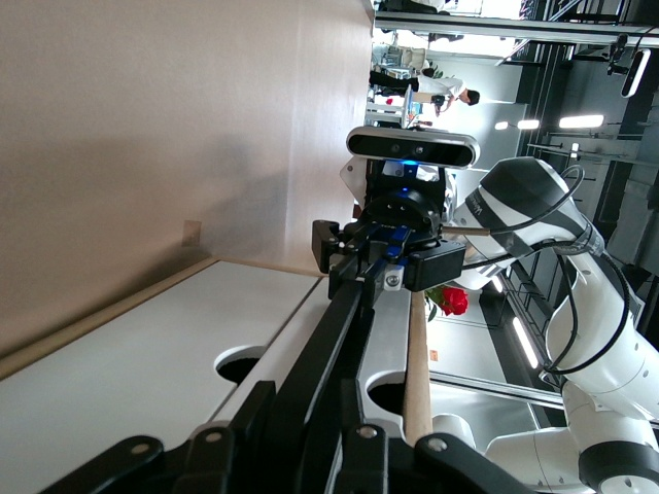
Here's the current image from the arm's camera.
Say how far the handle at pixel (341,341) is from point (209,36).
A) 0.286 m
B) 0.547 m
C) 0.149 m
D) 1.047 m
Answer:
A)
How far does point (455,267) sit from point (596,394)?
A) 0.396 m
B) 0.788 m
C) 3.130 m
D) 1.571 m
Answer:
A)
At what distance from the camera does the handle at pixel (341,341) appear?
A) 0.127 m
B) 0.190 m
Answer:
B)
From the camera, how far is point (644,411)?
A) 0.548 m
B) 1.520 m
C) 0.913 m
D) 2.532 m
Answer:
A)
Need to know if point (113,75) is further from the camera than point (257,265).
A) Yes
B) No
Answer:
B)
I'd like the distance from the camera to point (216,232).
A) 0.821 m
B) 0.401 m
Answer:
B)
